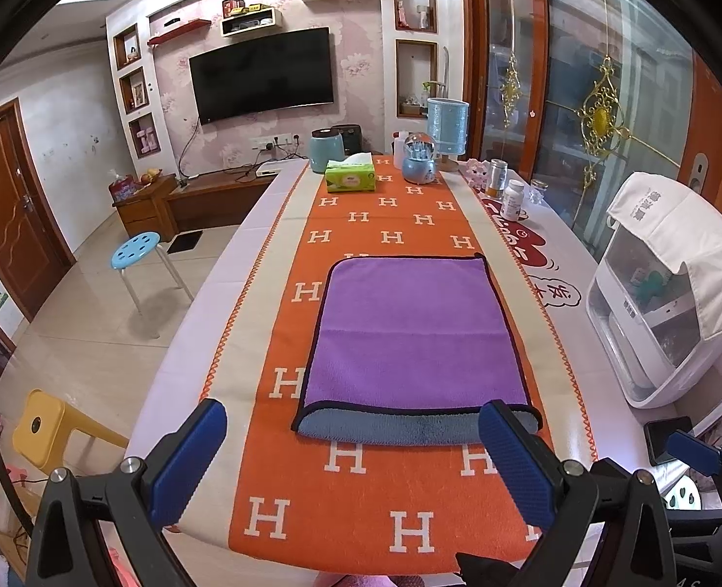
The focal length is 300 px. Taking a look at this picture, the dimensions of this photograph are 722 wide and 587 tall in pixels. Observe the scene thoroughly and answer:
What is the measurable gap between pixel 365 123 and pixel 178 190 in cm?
159.7

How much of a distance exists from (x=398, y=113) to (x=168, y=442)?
2.353 metres

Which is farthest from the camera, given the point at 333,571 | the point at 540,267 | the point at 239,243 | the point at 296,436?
the point at 239,243

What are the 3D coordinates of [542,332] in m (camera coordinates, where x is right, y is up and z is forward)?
(0.293, -0.057, 0.420)

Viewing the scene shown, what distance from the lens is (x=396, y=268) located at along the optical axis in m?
0.533

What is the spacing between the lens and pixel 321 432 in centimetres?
30.4

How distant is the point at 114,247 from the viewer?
2258mm

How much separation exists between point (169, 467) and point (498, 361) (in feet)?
1.327

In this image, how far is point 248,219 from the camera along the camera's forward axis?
0.711 m

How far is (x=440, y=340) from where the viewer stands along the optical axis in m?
0.411

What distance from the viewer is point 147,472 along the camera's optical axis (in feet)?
0.181

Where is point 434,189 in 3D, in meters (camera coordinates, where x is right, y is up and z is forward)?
(0.213, 0.300, 0.815)

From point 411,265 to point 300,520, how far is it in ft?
1.442

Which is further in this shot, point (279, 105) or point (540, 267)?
point (279, 105)

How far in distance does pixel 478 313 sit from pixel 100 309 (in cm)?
240.9

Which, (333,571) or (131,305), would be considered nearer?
(333,571)

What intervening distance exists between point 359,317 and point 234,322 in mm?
199

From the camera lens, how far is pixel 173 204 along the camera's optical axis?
207.5cm

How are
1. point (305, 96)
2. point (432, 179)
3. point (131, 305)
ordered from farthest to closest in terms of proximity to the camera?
point (305, 96), point (131, 305), point (432, 179)

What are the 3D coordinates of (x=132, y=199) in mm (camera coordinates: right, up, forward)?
(-1853, 815, 1862)

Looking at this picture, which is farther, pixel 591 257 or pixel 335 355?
pixel 591 257

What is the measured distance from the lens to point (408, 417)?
312mm

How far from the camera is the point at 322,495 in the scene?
0.855ft
